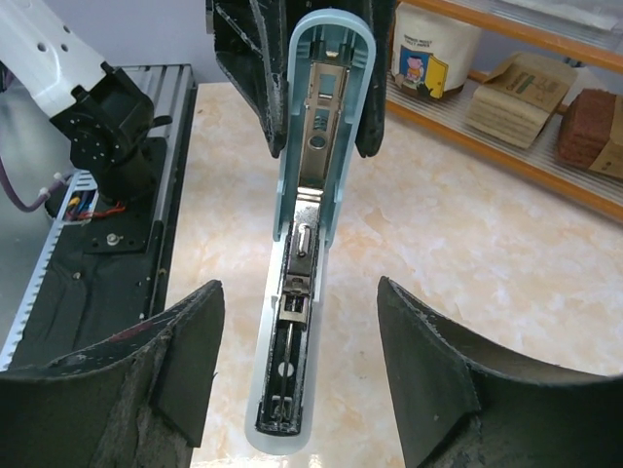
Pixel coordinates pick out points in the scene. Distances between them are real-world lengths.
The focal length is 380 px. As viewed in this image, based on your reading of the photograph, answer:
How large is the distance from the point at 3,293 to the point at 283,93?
0.43 meters

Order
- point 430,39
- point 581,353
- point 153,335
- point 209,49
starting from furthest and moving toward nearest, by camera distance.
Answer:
point 209,49, point 430,39, point 581,353, point 153,335

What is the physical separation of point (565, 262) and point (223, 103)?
52.8cm

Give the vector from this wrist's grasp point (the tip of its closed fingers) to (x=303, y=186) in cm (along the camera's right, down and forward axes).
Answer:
(0.0, -4.2, 1.7)

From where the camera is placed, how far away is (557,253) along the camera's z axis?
17.35 inches

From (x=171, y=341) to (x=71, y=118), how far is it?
0.36m

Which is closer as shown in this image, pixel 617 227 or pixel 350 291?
pixel 350 291

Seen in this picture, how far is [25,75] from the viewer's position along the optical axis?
339 mm

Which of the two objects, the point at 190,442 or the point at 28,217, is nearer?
the point at 190,442

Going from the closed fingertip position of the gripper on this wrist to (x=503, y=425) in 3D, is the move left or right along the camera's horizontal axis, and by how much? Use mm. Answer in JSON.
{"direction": "right", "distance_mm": 33}

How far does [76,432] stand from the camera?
2.17 inches

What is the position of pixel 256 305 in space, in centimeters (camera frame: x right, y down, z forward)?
(-5.7, 7.1, 39.9)

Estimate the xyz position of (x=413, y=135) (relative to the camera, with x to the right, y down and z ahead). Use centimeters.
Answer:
(15.2, -15.2, 56.8)

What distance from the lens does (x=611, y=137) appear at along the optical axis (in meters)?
0.46

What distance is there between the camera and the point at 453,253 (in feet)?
1.44

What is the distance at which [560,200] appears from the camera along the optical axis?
0.49 metres

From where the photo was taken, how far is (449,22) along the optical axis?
500mm

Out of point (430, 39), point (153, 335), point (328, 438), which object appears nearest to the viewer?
point (153, 335)

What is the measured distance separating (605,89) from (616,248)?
0.27m

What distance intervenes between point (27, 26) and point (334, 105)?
1.099 feet

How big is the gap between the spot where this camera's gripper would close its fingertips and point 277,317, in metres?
0.03

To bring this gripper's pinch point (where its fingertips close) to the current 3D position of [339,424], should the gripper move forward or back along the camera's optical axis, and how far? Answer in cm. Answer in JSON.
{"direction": "forward", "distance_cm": 18.1}

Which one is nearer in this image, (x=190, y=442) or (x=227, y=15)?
(x=190, y=442)

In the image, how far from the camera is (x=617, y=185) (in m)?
0.50

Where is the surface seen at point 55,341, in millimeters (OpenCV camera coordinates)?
(-247, 101, 365)

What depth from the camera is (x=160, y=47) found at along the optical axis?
0.65 meters

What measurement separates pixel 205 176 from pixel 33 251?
0.711 ft
